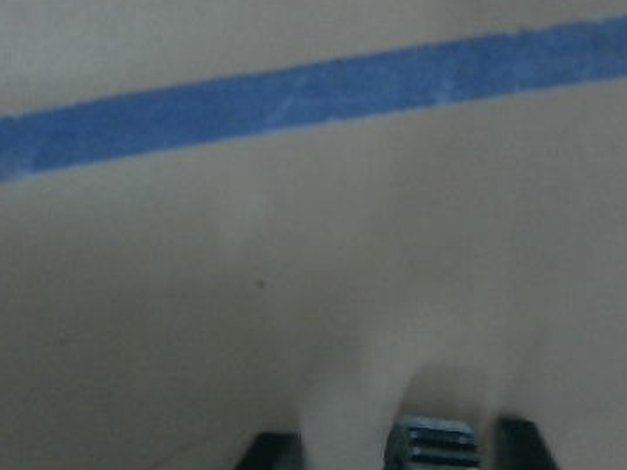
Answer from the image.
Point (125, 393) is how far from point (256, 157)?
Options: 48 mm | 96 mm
48 mm
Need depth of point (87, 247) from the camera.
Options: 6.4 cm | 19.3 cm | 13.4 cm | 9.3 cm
13.4 cm
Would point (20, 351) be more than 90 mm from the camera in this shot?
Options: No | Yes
Yes
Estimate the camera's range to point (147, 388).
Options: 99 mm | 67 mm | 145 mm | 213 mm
145 mm
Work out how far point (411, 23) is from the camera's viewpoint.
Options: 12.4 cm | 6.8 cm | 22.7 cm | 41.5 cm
12.4 cm
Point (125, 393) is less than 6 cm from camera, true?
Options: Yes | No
No
